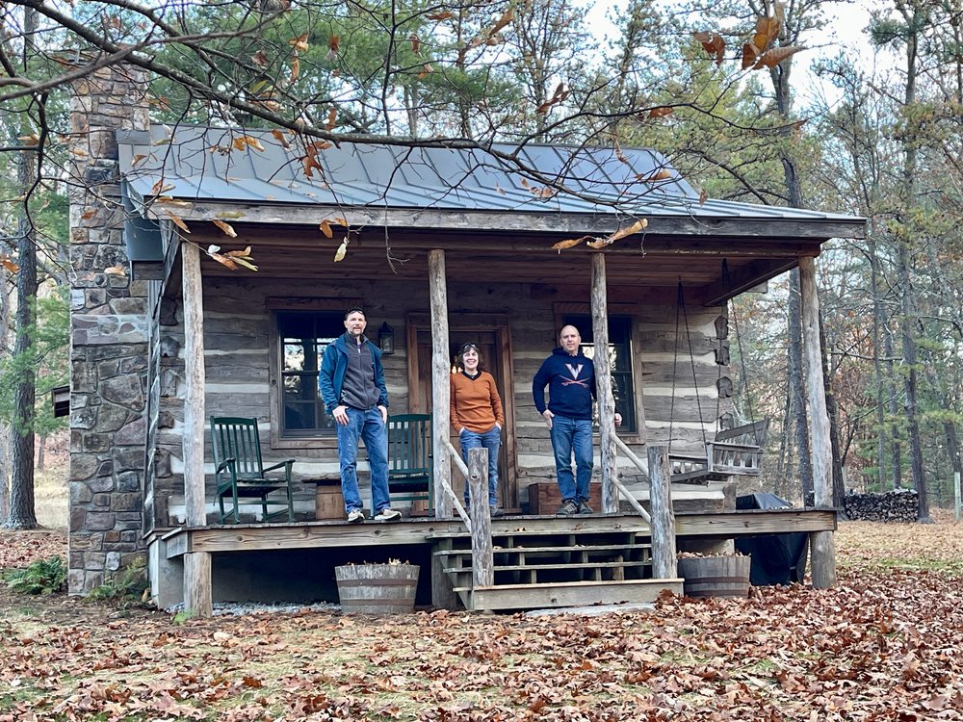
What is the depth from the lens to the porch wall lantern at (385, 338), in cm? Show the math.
Edges: (385, 321), (386, 355)
Actual span across the line of sight ≈ 35.8 cm
Span in the image = sqrt((386 - 385)^2 + (355 - 321)^2) = 34 px
Focal length ≈ 1130 px
Depth = focal length * actual span / span in the image = 1130 * 35.8 / 34 = 1189.8 cm
